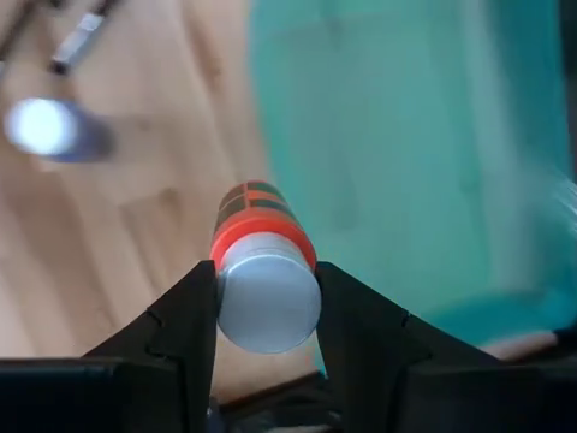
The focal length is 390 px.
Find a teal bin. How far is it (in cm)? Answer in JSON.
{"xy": [421, 156], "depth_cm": 31.0}
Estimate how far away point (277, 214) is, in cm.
12.3
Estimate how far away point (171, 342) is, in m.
0.065
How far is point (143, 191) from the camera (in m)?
0.292
